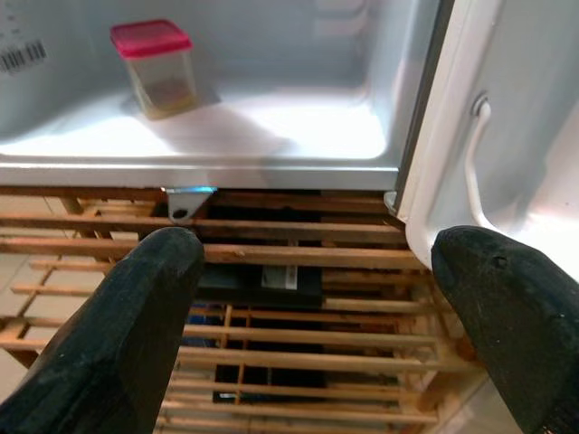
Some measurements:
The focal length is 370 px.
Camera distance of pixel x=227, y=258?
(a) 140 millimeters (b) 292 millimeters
b

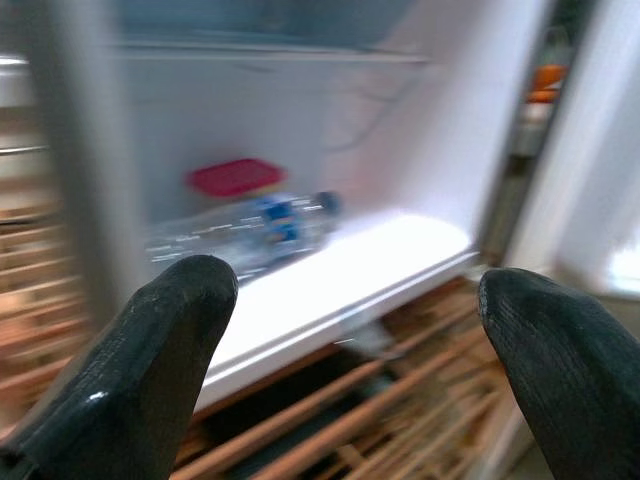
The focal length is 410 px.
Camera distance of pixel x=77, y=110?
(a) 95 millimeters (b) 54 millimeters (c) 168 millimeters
c

